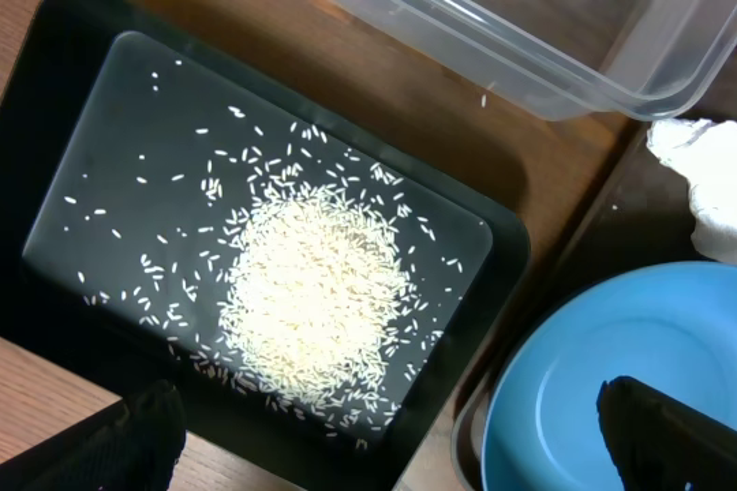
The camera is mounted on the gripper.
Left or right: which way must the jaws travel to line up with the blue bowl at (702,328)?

right

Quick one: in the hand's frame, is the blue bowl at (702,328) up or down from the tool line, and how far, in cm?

down by 8.4 centimeters

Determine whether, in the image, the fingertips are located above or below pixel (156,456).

above

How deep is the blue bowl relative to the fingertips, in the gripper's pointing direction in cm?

approx. 14.0 centimeters

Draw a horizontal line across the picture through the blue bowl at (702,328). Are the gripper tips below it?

yes

